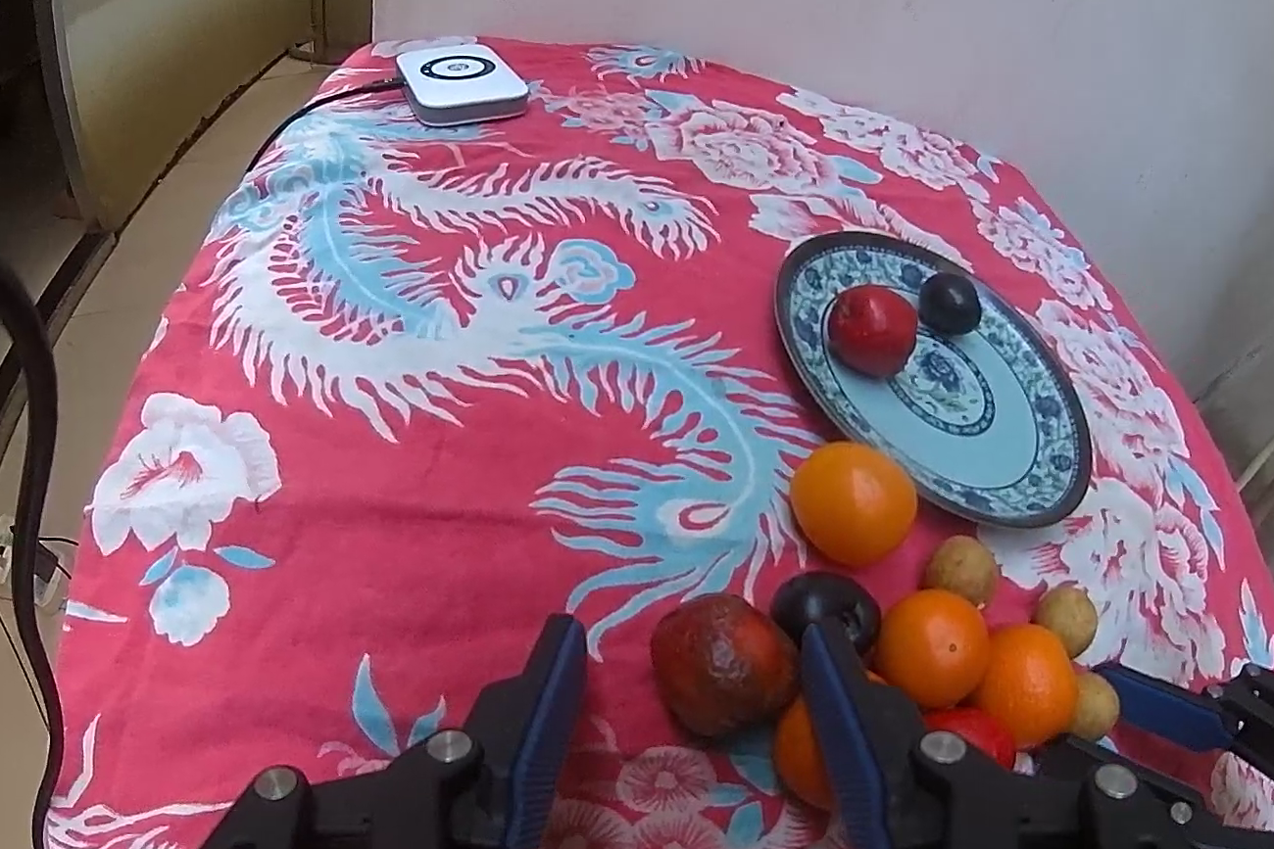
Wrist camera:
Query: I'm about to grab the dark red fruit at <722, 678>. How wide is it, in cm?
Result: About 3.0 cm
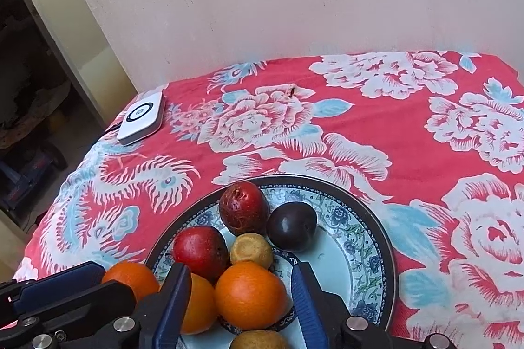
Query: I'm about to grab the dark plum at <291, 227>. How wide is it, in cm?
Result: About 2.8 cm
